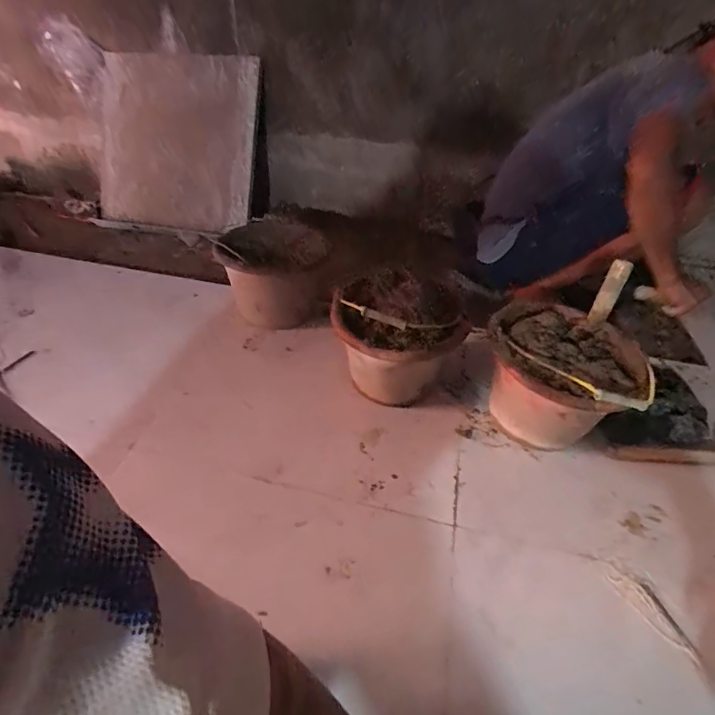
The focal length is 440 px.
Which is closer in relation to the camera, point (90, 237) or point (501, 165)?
point (501, 165)

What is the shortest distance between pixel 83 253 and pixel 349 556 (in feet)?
4.65

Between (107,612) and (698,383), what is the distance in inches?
46.82

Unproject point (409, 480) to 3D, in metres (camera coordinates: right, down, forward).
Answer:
(0.091, 0.217, 0.767)

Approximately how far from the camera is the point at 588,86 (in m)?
0.91

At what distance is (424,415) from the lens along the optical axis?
87.5 centimetres

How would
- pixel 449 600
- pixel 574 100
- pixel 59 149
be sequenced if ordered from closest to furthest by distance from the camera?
pixel 449 600
pixel 574 100
pixel 59 149

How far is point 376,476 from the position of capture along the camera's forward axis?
0.77 metres

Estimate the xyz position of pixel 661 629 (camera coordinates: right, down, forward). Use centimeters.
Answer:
(40.9, 36.6, 59.0)

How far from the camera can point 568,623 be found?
1.960 feet

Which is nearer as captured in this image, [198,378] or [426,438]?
[426,438]

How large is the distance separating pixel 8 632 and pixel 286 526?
0.63 m

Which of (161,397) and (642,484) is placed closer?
(642,484)

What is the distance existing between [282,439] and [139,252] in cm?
98.6

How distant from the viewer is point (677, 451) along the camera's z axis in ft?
2.62

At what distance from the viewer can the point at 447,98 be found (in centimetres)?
96.7

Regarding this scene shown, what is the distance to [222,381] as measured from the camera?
0.95 meters

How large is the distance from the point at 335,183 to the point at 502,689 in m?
1.43

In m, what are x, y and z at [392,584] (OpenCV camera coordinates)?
(0.050, 0.328, 0.625)

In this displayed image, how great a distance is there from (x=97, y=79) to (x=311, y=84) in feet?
4.02

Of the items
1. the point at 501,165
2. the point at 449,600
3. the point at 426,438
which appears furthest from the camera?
the point at 501,165

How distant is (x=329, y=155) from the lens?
4.514 feet

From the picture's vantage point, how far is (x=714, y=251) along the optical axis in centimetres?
130.1
